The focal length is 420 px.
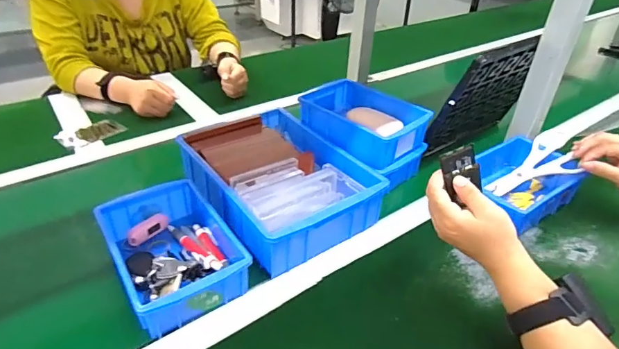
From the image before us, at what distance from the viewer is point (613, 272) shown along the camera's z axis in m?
0.547

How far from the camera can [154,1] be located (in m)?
1.065

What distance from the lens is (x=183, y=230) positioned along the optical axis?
0.583m

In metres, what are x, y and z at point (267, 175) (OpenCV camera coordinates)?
(-0.059, 0.002, 0.584)

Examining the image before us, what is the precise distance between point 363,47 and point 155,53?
1.781ft

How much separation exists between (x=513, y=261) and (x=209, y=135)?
0.485m

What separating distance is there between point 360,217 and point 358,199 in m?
0.042

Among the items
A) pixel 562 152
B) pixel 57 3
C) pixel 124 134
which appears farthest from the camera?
pixel 57 3

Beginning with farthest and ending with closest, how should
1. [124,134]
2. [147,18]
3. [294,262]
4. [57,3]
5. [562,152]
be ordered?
[147,18], [57,3], [124,134], [562,152], [294,262]

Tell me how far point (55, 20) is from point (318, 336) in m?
0.885

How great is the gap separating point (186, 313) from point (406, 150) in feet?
1.338

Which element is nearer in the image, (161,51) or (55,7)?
(55,7)

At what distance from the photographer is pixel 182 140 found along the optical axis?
0.658m

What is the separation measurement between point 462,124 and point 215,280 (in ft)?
1.758

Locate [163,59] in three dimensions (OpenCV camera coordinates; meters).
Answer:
(-0.388, -0.306, 1.112)

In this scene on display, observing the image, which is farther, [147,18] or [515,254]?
[147,18]

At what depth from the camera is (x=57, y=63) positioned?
0.920m

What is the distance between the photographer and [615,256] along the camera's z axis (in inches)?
23.56

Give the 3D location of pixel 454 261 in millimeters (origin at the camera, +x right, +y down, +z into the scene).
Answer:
(200, 121, 572)

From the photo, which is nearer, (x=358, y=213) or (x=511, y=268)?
(x=511, y=268)

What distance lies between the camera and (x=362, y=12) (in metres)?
0.949

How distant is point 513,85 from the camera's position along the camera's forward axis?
76.6 cm

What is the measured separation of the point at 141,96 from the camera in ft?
2.756
